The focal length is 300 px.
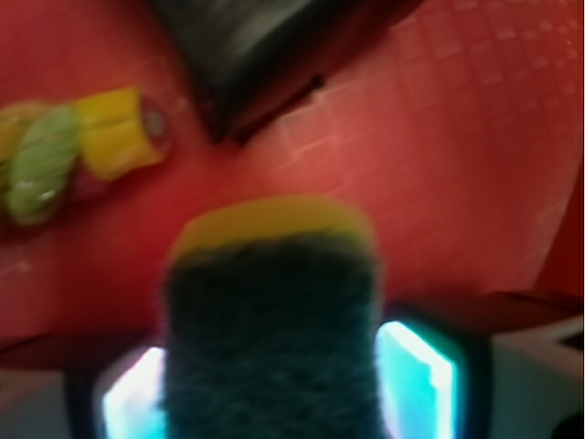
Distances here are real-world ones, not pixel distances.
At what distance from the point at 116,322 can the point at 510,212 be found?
9.0 cm

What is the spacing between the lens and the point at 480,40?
6.1 cm

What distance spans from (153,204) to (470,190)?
0.067 metres

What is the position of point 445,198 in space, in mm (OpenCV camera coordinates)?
(37, -6, 65)

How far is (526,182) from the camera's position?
0.219 ft

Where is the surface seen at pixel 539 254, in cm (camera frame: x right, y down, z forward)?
(6.5, 0.8, 7.0)

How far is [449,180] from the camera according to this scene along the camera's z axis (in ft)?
0.211

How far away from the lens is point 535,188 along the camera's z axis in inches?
2.64

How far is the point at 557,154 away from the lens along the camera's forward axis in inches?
2.63

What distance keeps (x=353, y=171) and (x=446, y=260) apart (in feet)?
0.098

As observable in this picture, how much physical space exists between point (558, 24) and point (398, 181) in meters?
0.060

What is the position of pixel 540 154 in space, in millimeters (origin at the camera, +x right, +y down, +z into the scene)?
(62, -17, 66)

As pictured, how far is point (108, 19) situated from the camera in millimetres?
51

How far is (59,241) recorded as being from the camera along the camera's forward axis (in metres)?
0.055

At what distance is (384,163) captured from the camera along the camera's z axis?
0.204ft

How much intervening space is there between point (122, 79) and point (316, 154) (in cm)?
3.9

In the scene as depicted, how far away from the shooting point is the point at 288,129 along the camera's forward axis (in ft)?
0.192

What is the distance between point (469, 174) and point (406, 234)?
20 millimetres
